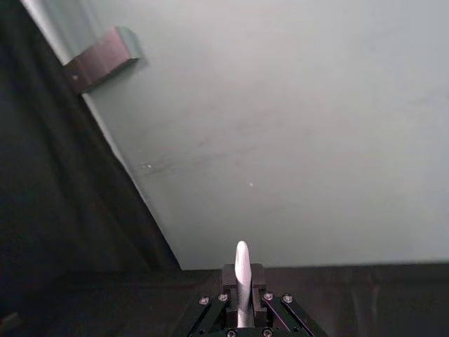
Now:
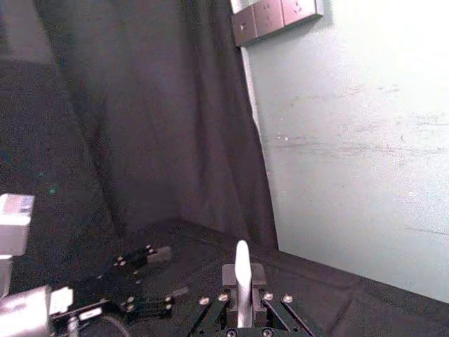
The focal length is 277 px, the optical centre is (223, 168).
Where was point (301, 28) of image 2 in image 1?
[125, 71]
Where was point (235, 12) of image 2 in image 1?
[64, 65]
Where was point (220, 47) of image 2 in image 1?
[60, 99]
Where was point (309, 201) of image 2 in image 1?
[187, 214]
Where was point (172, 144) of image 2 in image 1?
[37, 204]
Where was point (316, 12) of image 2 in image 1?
[130, 57]
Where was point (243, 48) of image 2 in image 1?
[85, 94]
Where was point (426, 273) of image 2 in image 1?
[285, 242]
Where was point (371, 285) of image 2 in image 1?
[212, 275]
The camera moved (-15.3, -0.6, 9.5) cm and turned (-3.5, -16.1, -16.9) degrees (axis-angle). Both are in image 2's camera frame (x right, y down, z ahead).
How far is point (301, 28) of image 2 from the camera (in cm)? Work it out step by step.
In image 1: (125, 71)
Lens distortion: small
Without the rotation = (125, 71) rotated by (3.5, 16.1, 16.9) degrees = (238, 43)
Shift in x = 238 − 301 = -63 px
Pixels from centre = 238 − 223 = 15 px
Depth = (focal length × move right − pixels from centre × move ahead) ÷ shift = (277 × (-15.3) − 15 × 9.5) ÷ (-63) = (-4238.1 − 142.5) ÷ (-63) = -4380.6 ÷ (-63) = 69.5 cm
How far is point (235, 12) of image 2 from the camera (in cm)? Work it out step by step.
In image 1: (64, 65)
Lens distortion: small
Without the rotation = (64, 65) rotated by (3.5, 16.1, 16.9) degrees = (186, 28)
Shift in x = 186 − 235 = -49 px
Pixels from centre = 186 − 223 = -37 px
Depth = (focal length × move right − pixels from centre × move ahead) ÷ shift = (277 × (-15.3) − (-37) × 9.5) ÷ (-49) = (-4238.1 − (-351.5)) ÷ (-49) = -3886.6 ÷ (-49) = 79.3 cm
